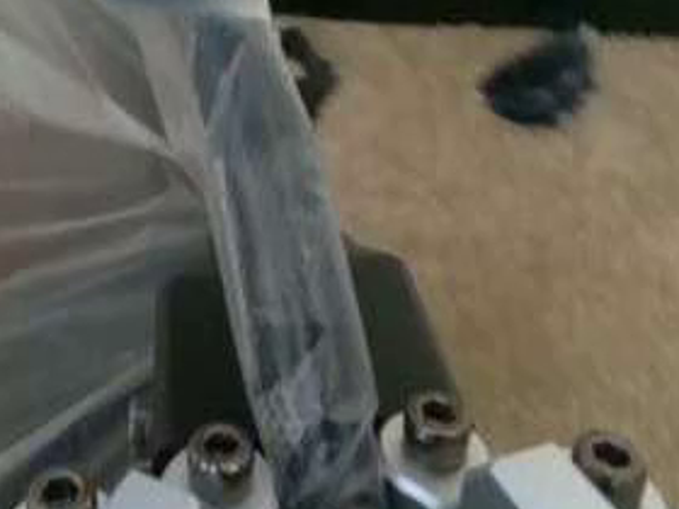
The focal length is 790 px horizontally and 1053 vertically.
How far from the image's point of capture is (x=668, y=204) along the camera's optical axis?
45.5cm

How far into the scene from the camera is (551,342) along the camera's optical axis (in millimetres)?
431

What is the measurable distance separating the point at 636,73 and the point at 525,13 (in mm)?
66

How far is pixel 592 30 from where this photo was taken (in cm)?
49.5

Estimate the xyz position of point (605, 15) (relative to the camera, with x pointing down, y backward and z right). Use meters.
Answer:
(-0.103, -0.487, 0.148)

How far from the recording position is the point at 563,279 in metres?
0.444

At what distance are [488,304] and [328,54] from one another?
16.0 centimetres

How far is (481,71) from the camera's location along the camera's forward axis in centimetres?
49.8

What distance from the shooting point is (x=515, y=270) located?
1.476 ft

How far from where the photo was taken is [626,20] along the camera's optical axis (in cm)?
48.8

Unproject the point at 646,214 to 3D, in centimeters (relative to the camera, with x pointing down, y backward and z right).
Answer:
(-1.6, -45.3, 15.7)

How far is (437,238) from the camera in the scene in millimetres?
461

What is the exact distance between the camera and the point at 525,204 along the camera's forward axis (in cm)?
46.3

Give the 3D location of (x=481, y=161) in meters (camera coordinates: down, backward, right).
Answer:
(-0.041, -0.477, 0.078)
